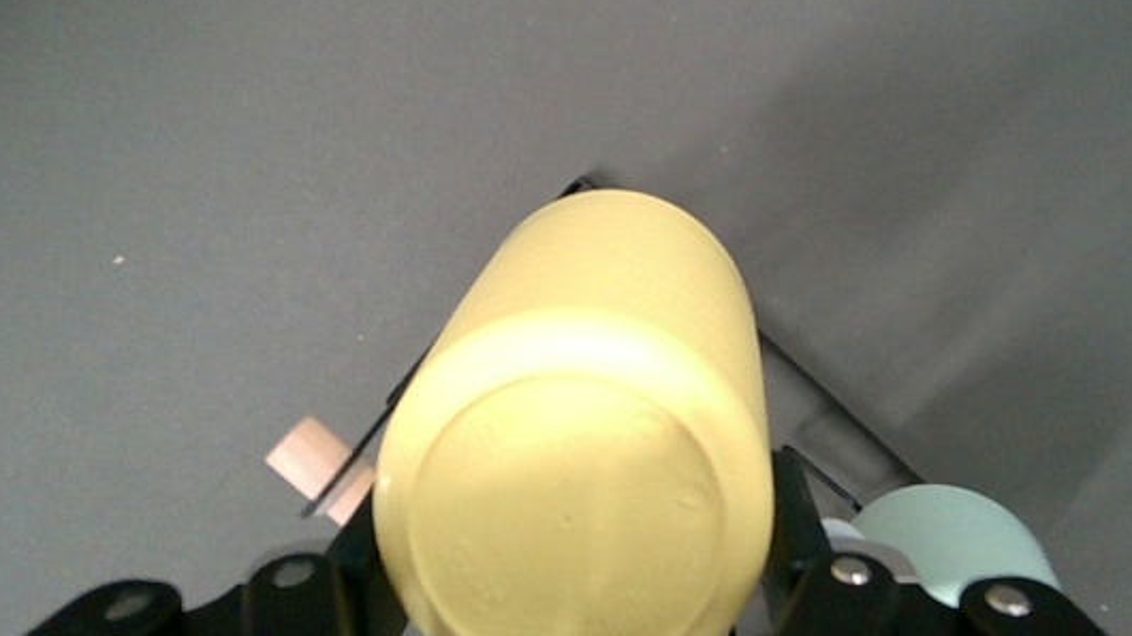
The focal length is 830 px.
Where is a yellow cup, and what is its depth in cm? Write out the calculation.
Location: (575, 487)
Edge pixels: (431, 355), (766, 556)
Apparent size = √((766 − 431)² + (556 − 355)²) = 391 px
Real size ≈ 5.8 cm
Distance from the camera = focal length × real size ÷ apparent size = 830 × 5.8 ÷ 391 = 12.3 cm
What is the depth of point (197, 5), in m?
0.340
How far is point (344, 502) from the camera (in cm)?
18.1
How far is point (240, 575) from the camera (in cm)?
37.4
